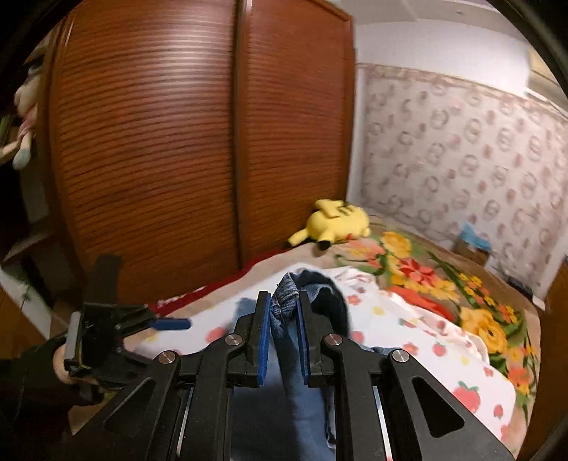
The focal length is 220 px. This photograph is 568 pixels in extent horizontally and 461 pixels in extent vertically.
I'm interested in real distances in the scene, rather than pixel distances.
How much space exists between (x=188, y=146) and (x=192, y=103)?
0.493 feet

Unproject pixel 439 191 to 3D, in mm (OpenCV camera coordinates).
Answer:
(1400, -457, 1521)

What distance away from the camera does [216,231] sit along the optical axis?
85.1 centimetres

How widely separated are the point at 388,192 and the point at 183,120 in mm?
1932

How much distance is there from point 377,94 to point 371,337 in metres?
2.157

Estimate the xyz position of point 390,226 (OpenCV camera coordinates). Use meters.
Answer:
(0.714, -0.112, 1.294)

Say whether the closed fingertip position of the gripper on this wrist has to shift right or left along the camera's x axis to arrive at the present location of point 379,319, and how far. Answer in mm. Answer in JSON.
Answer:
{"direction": "right", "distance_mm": 197}

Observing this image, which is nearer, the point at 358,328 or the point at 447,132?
the point at 358,328

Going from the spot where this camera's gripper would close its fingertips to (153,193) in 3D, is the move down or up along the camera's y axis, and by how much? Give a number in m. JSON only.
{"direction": "up", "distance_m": 0.201}

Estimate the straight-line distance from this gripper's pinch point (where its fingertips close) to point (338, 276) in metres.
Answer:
0.415

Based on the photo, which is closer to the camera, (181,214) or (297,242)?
(181,214)

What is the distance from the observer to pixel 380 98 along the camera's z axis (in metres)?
1.592

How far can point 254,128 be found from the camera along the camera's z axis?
75.7 centimetres

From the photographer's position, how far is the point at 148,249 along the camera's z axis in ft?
2.237

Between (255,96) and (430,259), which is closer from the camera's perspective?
(255,96)

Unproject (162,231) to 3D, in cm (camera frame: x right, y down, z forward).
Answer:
(-41.7, -4.1, 69.7)

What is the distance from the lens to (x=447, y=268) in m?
0.945

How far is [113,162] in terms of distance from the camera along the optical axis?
19.27 inches

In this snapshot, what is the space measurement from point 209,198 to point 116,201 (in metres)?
0.345

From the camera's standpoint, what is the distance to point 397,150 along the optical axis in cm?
170.2

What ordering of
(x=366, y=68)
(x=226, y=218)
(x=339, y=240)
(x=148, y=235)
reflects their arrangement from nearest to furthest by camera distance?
(x=148, y=235) < (x=226, y=218) < (x=339, y=240) < (x=366, y=68)

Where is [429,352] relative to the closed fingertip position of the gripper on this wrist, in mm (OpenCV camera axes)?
(281, 170, 177)

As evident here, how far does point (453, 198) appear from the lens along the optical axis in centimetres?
143.6

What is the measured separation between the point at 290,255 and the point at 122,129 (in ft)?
2.658

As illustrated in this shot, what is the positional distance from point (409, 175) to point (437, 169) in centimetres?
29.4

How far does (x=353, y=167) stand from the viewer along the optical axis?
7.022ft

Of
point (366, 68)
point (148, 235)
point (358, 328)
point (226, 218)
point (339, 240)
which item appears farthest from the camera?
point (366, 68)
